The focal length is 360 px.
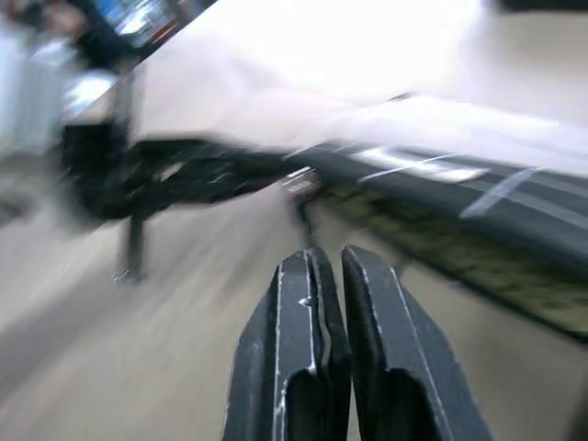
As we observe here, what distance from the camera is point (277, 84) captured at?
362 mm

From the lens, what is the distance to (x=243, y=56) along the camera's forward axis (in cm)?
43.0

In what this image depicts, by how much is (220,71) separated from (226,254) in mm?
277

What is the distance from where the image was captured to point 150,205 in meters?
0.208

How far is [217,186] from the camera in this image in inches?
8.02

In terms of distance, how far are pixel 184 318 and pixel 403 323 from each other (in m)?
0.195

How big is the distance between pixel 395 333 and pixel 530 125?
0.221 m

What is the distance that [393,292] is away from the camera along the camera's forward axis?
0.072m

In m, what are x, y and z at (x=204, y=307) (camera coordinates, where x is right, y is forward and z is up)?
(-0.054, 0.231, -0.055)

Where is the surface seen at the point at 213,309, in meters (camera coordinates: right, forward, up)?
(-0.048, 0.228, -0.055)

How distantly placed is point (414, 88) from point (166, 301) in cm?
24.3

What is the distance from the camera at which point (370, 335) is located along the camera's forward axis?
0.063 m

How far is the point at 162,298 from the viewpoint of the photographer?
25.0cm

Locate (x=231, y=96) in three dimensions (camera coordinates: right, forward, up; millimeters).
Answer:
(-61, 383, 132)

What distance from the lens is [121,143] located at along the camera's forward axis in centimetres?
19.4

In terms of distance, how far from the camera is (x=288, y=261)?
83mm
